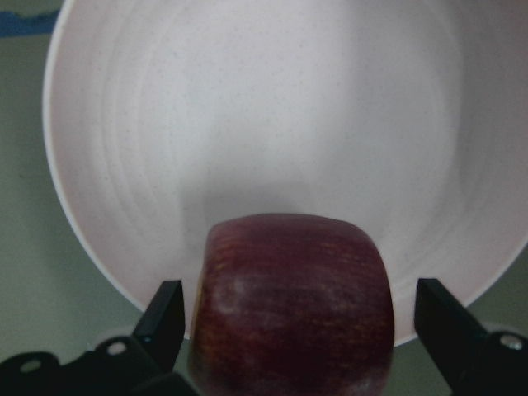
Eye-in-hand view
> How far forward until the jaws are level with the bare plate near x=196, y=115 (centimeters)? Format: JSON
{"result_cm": 1.7}
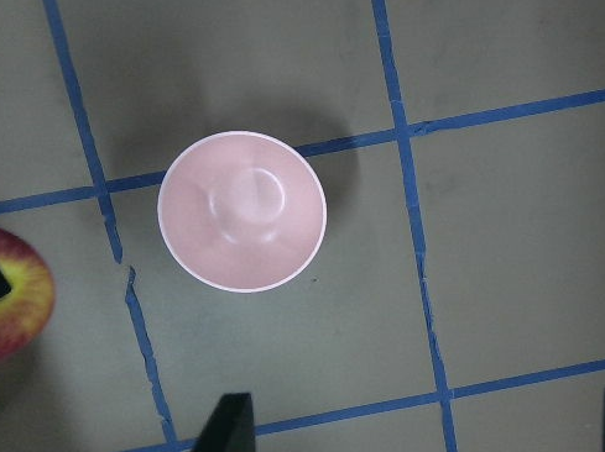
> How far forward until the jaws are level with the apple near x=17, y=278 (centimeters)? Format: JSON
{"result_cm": 18.3}
